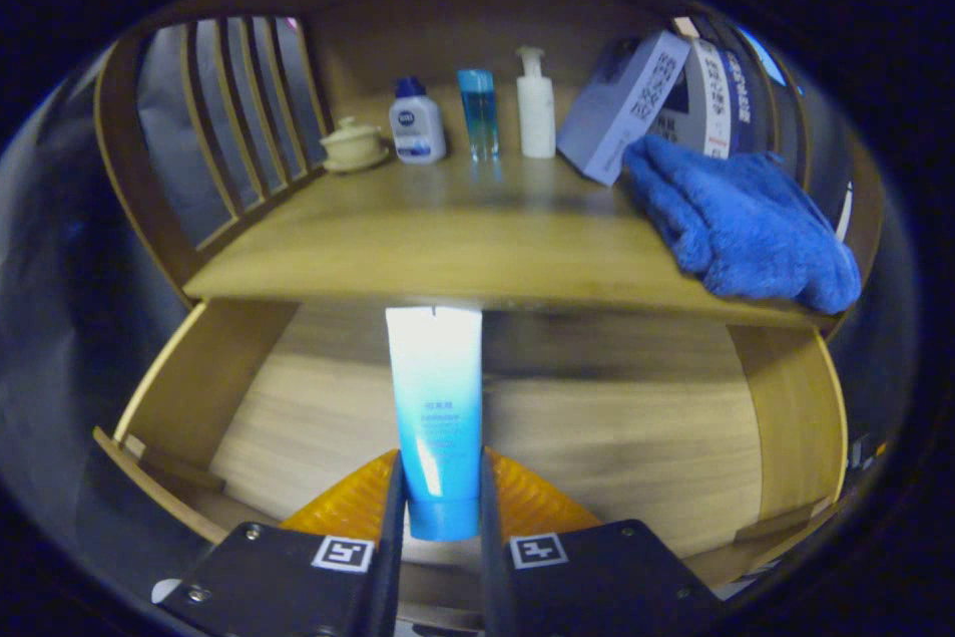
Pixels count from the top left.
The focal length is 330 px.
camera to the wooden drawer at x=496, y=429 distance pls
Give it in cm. 22.7 centimeters, roughly.
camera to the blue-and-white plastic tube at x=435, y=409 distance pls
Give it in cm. 12.4 centimeters, roughly.
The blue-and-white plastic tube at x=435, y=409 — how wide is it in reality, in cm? Roughly 3.4 centimeters.
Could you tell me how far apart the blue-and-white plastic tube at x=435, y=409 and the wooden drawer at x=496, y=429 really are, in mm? About 120 millimeters.
